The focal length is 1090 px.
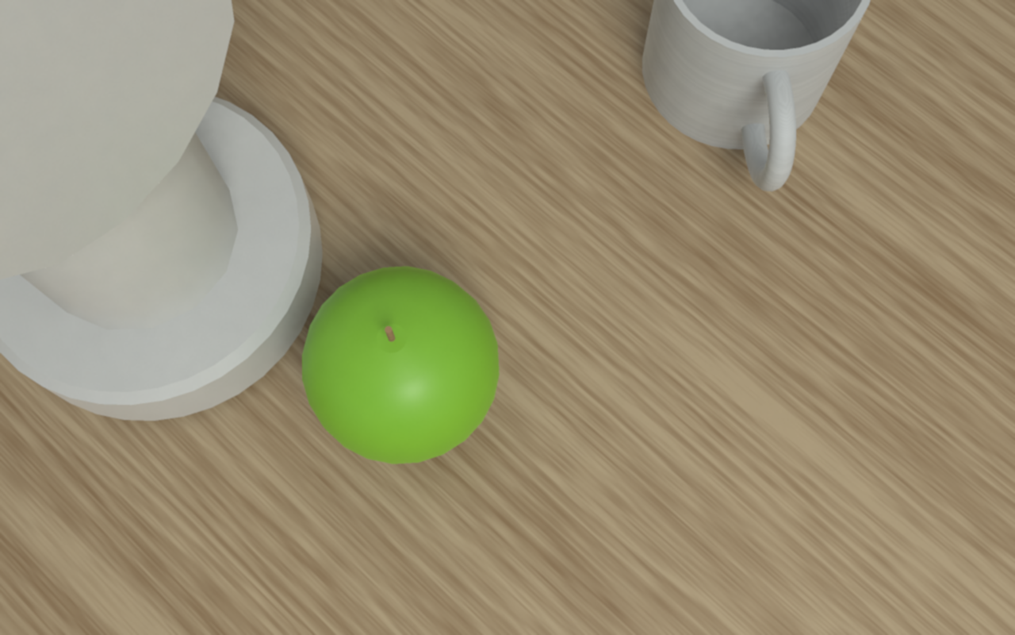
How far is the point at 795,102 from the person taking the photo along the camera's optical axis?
1.470ft

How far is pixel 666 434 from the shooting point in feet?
1.44

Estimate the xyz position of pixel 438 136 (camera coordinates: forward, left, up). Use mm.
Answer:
(483, 30, 80)

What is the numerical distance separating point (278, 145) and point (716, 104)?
7.08 inches

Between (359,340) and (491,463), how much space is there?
0.09m

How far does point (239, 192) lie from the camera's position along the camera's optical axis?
1.433ft

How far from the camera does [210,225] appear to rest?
15.74 inches

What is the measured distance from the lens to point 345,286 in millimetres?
403

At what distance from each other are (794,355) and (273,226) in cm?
21.8

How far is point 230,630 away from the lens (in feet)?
1.37

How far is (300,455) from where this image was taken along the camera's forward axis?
439 millimetres

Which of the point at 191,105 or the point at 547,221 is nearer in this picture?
the point at 191,105

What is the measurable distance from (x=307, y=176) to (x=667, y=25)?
166mm

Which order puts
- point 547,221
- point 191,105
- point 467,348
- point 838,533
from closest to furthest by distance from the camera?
point 191,105 → point 467,348 → point 838,533 → point 547,221

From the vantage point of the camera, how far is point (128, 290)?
15.10 inches

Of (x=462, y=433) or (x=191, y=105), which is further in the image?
(x=462, y=433)

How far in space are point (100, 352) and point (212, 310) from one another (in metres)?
0.04

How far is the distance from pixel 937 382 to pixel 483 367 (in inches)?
7.53

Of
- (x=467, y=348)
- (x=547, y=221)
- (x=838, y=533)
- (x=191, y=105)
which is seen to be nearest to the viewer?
(x=191, y=105)

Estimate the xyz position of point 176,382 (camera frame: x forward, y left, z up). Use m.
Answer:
(0.413, 0.125, -0.024)

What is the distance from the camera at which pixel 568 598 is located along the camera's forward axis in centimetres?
42.1

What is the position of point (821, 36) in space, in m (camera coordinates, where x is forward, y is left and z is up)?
(0.481, -0.138, 0.124)
